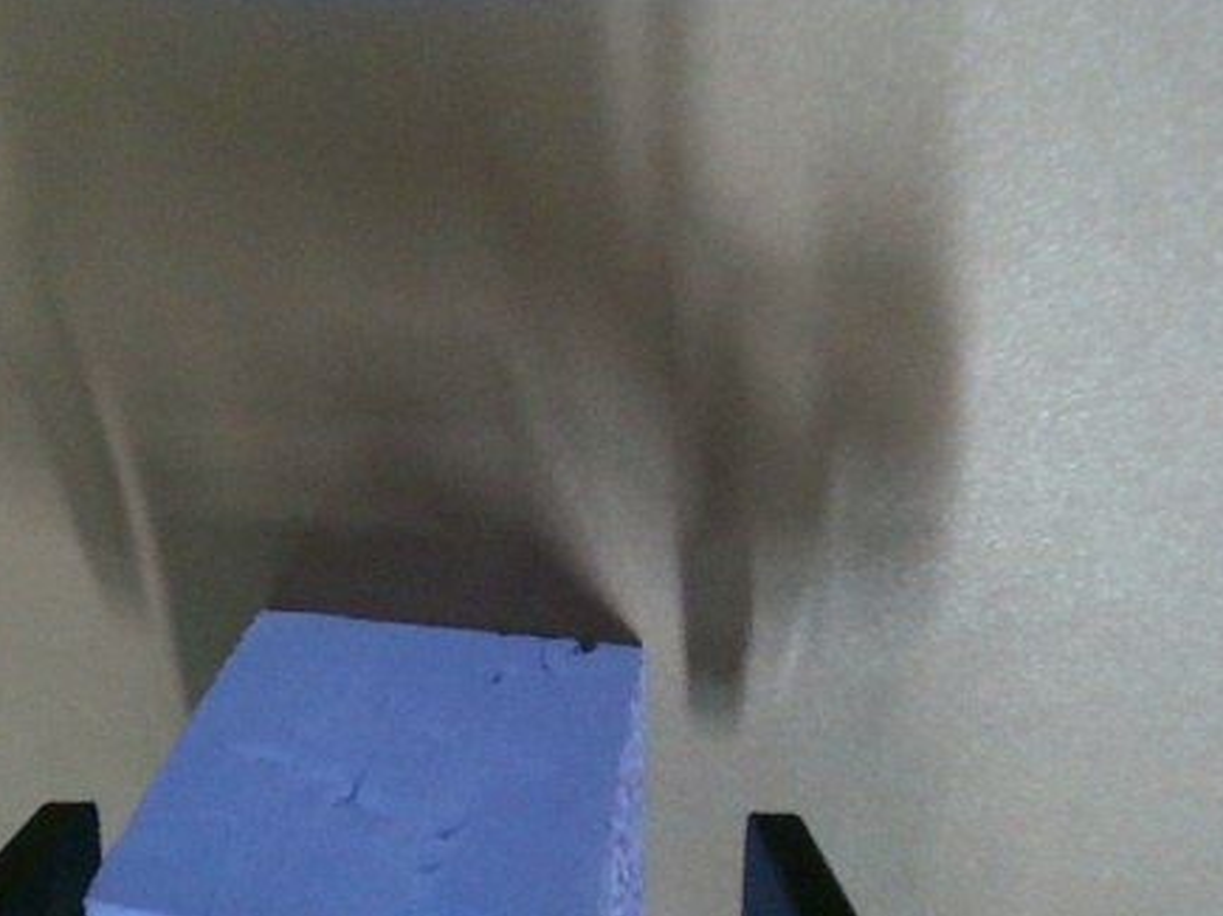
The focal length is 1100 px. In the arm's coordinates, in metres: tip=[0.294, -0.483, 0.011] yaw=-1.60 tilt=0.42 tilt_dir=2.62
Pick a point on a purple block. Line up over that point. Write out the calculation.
Purple block: pixel (367, 892)
Spot straight below the gripper: (455, 777)
Offset right in the picture ≈ 0.002 m
Offset up in the picture ≈ 0.030 m, after correcting for the viewing angle (in raw pixels, the point is below the landing spot)
Picture right, in the arm's axes = (cos(yaw), sin(yaw)) = (cos(-1.60), sin(-1.60)) = (-0.029, -1.000)
Picture up, in the arm's axes = (-sin(yaw), cos(yaw)) = (1.000, -0.029)
Move = offset right · picture right + offset up · picture up = 0.002 · (-0.029, -1.000) + 0.030 · (1.000, -0.029) = (0.030, -0.003) m
Target = tip + move = (0.294, -0.483) + (0.030, -0.003) = (0.324, -0.486) m
Length of the move = √(0.030² + (-0.003)²) = 0.030 m
Lined up to begin with (within 0.02 m)? 0.030 ≥ 0.02, so no
